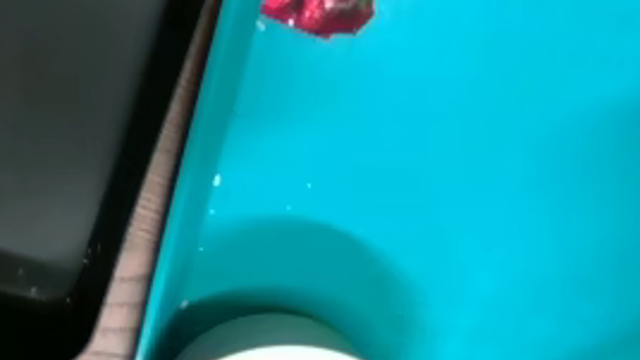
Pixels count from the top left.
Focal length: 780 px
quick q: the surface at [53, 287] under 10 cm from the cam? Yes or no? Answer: No.
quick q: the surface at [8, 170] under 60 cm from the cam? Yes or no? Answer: Yes.
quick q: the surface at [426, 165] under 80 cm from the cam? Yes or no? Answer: Yes.
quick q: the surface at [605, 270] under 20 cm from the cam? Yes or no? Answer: No.
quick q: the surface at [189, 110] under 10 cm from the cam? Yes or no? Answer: No.
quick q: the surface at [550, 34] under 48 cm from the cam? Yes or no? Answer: Yes.
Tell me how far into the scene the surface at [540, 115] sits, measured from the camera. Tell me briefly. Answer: It's 34.2 cm away.
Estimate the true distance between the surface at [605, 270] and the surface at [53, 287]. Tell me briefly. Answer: Approximately 24.7 cm.
